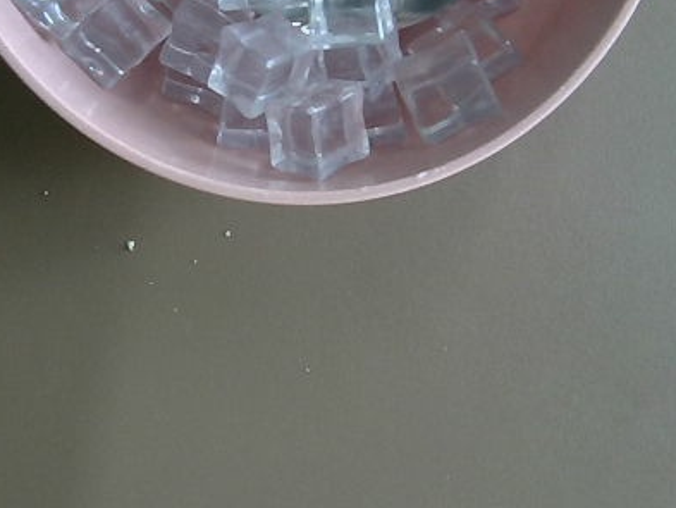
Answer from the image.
**Now find how far pixel [264, 505] is from pixel [377, 364]. Report lengths in centimetres.**
7.2

**how far is pixel [81, 281] from pixel [229, 188] in real life
Report lengths in centimetres.**
11.8

**i need the depth for pixel [504, 111]
Report lengths in centimetres.**
22.7

**Depth reading at pixel [36, 19]? Report lengths in centimetres.**
21.9

**Say the depth of pixel [377, 364]. Report lengths in centimetres.**
31.9

